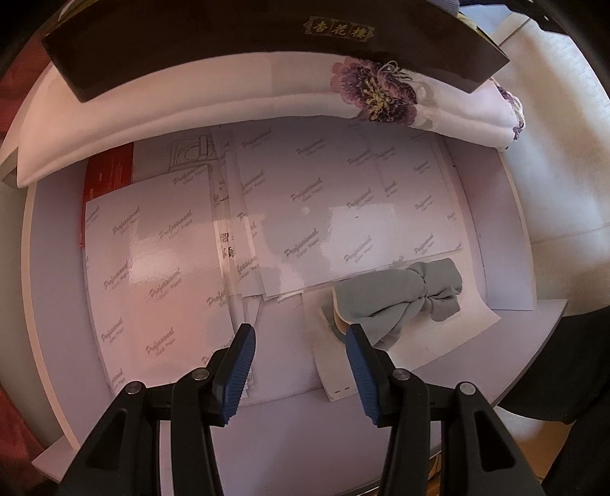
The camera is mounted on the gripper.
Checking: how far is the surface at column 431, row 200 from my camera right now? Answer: Depth: 8.4 inches.
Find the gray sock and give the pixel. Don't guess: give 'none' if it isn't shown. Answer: column 404, row 301
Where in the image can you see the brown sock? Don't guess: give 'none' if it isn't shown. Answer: none
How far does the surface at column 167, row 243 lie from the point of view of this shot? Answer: Maybe 6.2 inches.
